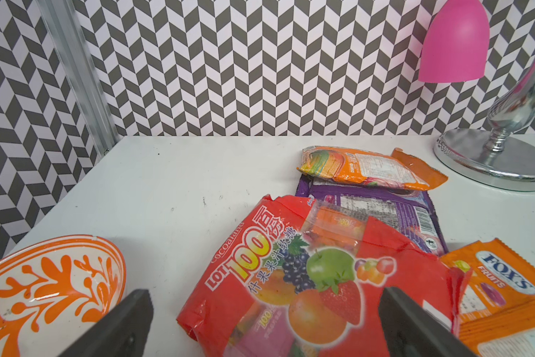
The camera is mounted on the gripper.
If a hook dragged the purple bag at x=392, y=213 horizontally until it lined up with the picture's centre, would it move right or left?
Left
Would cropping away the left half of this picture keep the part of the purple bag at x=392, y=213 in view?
Yes
